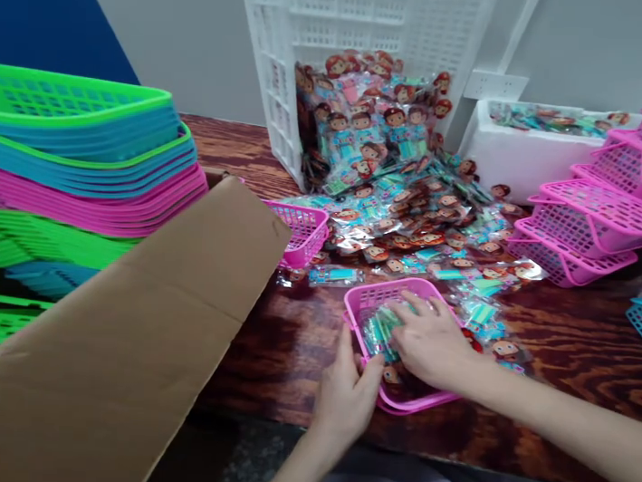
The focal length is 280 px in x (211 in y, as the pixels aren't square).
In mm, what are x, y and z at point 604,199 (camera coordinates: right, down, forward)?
(502, -100, 435)

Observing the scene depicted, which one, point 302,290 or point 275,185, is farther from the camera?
point 275,185

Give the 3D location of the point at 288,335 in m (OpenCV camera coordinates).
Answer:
(-0.050, 0.200, 0.444)

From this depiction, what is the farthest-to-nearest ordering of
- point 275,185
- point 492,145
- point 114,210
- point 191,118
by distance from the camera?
point 191,118 → point 275,185 → point 492,145 → point 114,210

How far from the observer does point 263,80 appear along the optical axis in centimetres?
77.7

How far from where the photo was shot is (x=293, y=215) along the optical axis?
64.1cm

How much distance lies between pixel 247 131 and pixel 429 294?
1118 mm

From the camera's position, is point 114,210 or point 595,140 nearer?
point 114,210

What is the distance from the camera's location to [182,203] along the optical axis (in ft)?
1.056

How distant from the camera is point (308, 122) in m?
0.670

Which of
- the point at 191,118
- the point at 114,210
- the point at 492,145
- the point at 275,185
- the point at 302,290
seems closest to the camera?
the point at 114,210

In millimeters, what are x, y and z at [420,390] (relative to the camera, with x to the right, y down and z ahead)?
(131, 262, 333)

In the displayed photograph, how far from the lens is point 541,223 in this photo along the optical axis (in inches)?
20.03

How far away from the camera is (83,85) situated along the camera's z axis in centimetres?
30.7

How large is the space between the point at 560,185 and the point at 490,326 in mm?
384

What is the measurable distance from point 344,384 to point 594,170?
0.742m

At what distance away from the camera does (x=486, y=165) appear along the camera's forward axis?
704 millimetres

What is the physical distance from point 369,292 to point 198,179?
0.290 metres

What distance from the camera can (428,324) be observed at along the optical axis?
0.985 ft

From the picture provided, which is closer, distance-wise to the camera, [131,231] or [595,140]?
[131,231]

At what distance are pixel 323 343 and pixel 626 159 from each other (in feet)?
2.301

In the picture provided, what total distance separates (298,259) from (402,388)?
310 mm

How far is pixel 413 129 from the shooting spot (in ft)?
2.085
